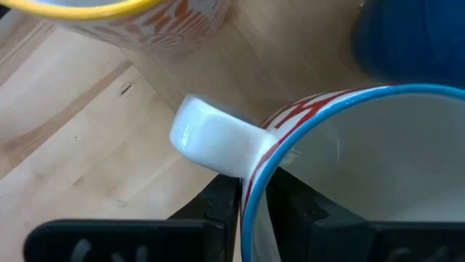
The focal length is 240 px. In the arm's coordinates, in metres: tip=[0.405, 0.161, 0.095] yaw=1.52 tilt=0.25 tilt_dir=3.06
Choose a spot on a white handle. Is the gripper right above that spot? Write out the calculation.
White handle: at (223, 144)
Going straight down, the gripper lands at: (245, 143)
Offset right in the picture ~ -0.014 m
Offset up in the picture ~ 0.017 m
Picture right, in the arm's axes = (cos(yaw), sin(yaw)) = (cos(1.52), sin(1.52)) = (0.051, 0.999)
Picture up, in the arm's axes = (-sin(yaw), cos(yaw)) = (-0.999, 0.051)
Move = offset right * picture right + offset up * picture up = -0.014 * (0.051, 0.999) + 0.017 * (-0.999, 0.051) = (-0.018, -0.013) m
Target = tip + move = (0.405, 0.161) + (-0.018, -0.013) = (0.387, 0.148) m
Length of the move = sqrt((-0.018)**2 + (-0.013)**2) = 0.022 m
Lined up (within 0.02 m)? 0.022 >= 0.02, so no
